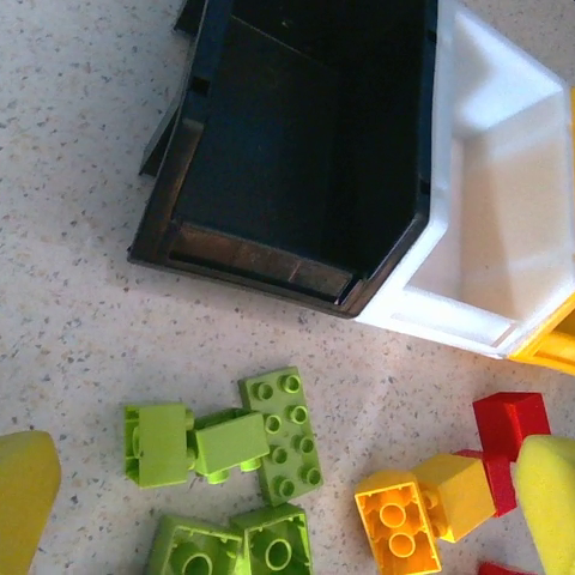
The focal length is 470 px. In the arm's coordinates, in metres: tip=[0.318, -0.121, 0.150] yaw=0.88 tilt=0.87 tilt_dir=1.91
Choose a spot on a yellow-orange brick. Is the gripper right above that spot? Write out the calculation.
Yellow-orange brick: pixel (413, 519)
Where the gripper would land: (146, 428)
Gap right in the image ≈ 0.145 m
Gap up in the image ≈ -0.050 m
Image right, in the arm's axes = (cos(yaw), sin(yaw)) = (cos(0.88), sin(0.88)) = (0.637, 0.771)
Image up, in the arm's axes = (-sin(yaw), cos(yaw)) = (-0.771, 0.637)
Move = gap right × image right + gap up × image up = 0.145 × (0.637, 0.771) + (-0.050) × (-0.771, 0.637) = (0.131, 0.080) m
Target = tip + move = (0.318, -0.121) + (0.131, 0.080) = (0.449, -0.041) m
Distance to move = √(0.131² + 0.080²) = 0.153 m
Lined up (within 0.02 m)? 0.153 ≥ 0.02, so no
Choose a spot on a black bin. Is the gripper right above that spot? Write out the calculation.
Black bin: pixel (291, 157)
Where the gripper would land: (146, 428)
Gap right in the image ≈ 0.080 m
Gap up in the image ≈ 0.152 m
Image right, in the arm's axes = (cos(yaw), sin(yaw)) = (cos(0.88), sin(0.88)) = (0.637, 0.771)
Image up, in the arm's axes = (-sin(yaw), cos(yaw)) = (-0.771, 0.637)
Move = gap right × image right + gap up × image up = 0.080 × (0.637, 0.771) + 0.152 × (-0.771, 0.637) = (-0.066, 0.159) m
Target = tip + move = (0.318, -0.121) + (-0.066, 0.159) = (0.252, 0.038) m
Distance to move = √((-0.066)² + 0.159²) = 0.172 m
Lined up (within 0.02 m)? 0.172 ≥ 0.02, so no
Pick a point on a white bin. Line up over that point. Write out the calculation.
White bin: pixel (495, 229)
Where the gripper would land: (146, 428)
Gap right in the image ≈ 0.228 m
Gap up in the image ≈ 0.126 m
Image right, in the arm's axes = (cos(yaw), sin(yaw)) = (cos(0.88), sin(0.88)) = (0.637, 0.771)
Image up, in the arm's axes = (-sin(yaw), cos(yaw)) = (-0.771, 0.637)
Move = gap right × image right + gap up × image up = 0.228 × (0.637, 0.771) + 0.126 × (-0.771, 0.637) = (0.048, 0.256) m
Target = tip + move = (0.318, -0.121) + (0.048, 0.256) = (0.366, 0.135) m
Distance to move = √(0.048² + 0.256²) = 0.260 m
Lined up to begin with (within 0.02 m)? 0.260 ≥ 0.02, so no
